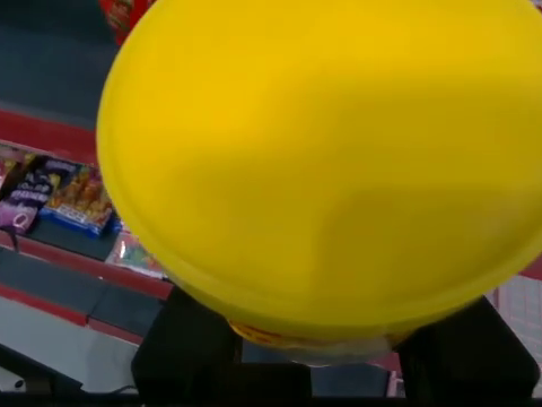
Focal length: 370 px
Measured from the camera, pixel <10, 315> is 1.21 meters away.
Pixel <133, 310> appears at a camera distance of 1.14 meters.
From the viewpoint of this photo, pixel <10, 271> is 1.23 meters away.
